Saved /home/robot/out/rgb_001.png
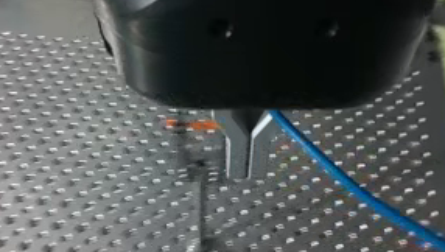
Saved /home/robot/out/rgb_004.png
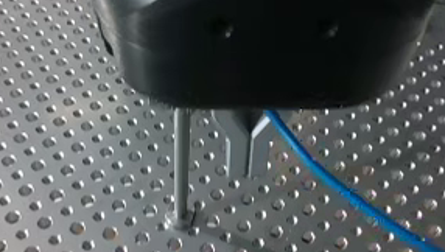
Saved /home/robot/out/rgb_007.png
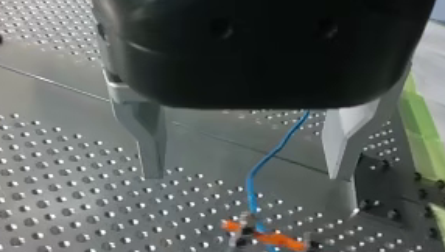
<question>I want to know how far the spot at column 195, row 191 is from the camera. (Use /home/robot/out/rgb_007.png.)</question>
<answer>Around 424mm</answer>
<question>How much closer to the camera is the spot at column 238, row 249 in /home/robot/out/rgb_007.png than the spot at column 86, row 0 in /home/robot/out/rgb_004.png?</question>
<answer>246mm</answer>
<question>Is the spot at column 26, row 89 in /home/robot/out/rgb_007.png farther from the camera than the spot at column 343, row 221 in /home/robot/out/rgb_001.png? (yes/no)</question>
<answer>Yes</answer>
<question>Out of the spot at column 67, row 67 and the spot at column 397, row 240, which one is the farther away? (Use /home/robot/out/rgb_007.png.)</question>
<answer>The spot at column 67, row 67</answer>
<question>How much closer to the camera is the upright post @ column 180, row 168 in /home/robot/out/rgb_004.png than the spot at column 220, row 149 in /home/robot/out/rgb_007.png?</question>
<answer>232mm</answer>
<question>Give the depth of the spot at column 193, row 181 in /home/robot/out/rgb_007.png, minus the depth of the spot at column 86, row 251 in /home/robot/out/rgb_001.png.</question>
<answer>59mm</answer>
